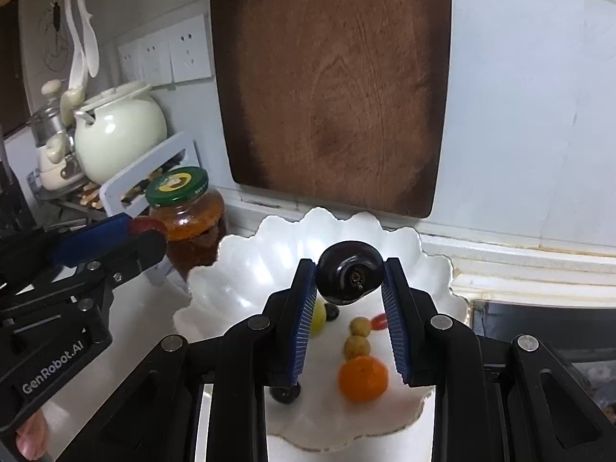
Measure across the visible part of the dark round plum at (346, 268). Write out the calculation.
True size ≈ 2.5 cm
Edge pixels: (332, 244), (363, 296)
Size in pixels = √((363 - 332)² + (296 - 244)²) = 61 px
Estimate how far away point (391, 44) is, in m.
0.24
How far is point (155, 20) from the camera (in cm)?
33.0
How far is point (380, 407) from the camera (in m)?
0.20
